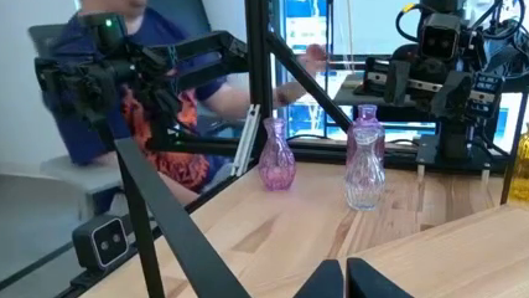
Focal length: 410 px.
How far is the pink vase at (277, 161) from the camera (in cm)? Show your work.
Real span ≈ 11.3 cm
Edge pixels: (277, 118), (277, 190)
Span in the image = 190 − 118 = 72 px
Distance = focal length × real span / span in the image = 410 × 11.3 / 72 = 64.3 cm
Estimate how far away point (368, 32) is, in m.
3.31
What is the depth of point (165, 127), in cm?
88.0
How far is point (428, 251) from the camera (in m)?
0.38
